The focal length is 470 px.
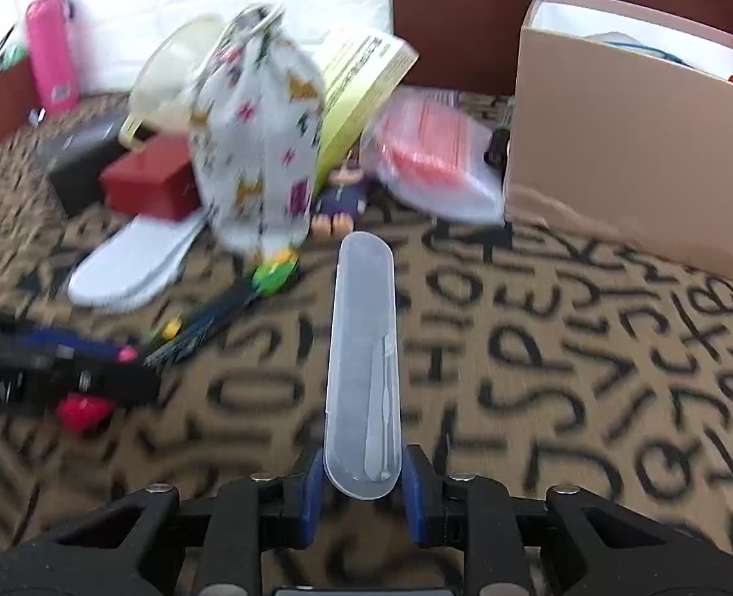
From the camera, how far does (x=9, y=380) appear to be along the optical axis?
11.0cm

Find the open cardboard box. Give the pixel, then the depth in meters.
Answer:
(673, 181), 0.217 meters

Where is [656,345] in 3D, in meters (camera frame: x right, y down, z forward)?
(0.139, 0.020, 0.198)

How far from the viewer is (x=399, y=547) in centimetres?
14.0

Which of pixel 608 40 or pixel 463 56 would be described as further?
pixel 463 56

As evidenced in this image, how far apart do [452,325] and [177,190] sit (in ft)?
0.603

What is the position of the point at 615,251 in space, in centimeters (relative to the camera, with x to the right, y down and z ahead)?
(14.6, -3.0, 25.4)

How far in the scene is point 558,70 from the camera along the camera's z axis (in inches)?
8.17

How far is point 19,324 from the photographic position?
168 millimetres

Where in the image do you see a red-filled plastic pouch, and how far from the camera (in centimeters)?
(434, 151), 26.2 centimeters

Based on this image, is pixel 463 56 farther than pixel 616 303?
Yes

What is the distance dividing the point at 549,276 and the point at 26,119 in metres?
0.755

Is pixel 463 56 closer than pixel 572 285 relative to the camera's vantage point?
No

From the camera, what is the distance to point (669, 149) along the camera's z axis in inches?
8.11

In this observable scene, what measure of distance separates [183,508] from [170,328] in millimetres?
149

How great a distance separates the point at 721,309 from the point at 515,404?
149mm

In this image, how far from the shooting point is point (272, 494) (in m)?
0.091

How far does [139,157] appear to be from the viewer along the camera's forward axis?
291 mm

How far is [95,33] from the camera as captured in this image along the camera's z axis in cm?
56.8

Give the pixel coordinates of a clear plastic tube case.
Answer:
[365, 342]
